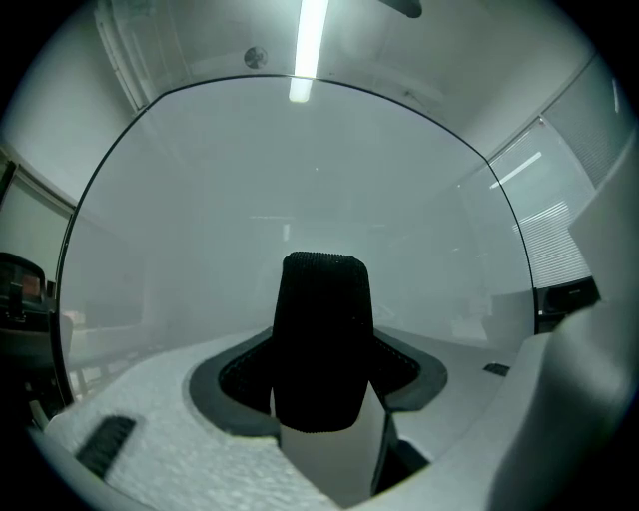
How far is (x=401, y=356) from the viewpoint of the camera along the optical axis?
2.73 inches
